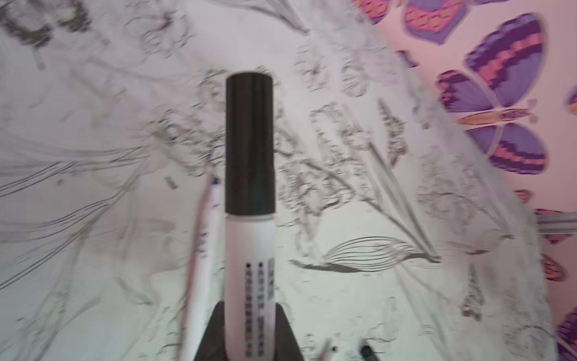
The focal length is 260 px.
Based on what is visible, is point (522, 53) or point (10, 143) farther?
point (522, 53)

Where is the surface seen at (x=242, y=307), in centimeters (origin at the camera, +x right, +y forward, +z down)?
(-1.2, 6.4, 2.9)

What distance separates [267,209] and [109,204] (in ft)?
0.47

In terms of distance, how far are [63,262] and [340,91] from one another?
31.9cm

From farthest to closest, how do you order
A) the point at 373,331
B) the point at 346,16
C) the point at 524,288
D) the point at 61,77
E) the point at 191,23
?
the point at 524,288
the point at 346,16
the point at 373,331
the point at 191,23
the point at 61,77

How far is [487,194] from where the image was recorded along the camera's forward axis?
1.951ft

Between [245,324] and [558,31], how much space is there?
56.8cm

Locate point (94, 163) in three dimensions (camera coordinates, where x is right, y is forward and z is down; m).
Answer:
(-0.126, 0.152, -0.010)

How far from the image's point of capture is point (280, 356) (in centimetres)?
6.6

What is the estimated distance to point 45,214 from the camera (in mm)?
132

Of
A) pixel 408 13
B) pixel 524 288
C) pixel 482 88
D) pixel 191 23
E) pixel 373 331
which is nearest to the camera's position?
pixel 191 23

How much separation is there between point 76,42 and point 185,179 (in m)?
0.12

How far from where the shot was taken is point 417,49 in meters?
0.47

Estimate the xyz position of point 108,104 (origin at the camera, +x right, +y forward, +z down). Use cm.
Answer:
(-12.5, 16.3, -5.0)

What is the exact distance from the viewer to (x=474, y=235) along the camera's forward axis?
510mm

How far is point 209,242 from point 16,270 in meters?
0.11

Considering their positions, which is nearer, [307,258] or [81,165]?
[81,165]

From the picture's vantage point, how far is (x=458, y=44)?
455mm

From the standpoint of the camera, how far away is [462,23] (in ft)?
1.41

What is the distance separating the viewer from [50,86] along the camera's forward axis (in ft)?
0.47

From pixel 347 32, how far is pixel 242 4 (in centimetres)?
17.7

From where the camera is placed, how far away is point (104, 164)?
15.6 cm

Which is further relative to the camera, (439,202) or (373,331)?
(439,202)
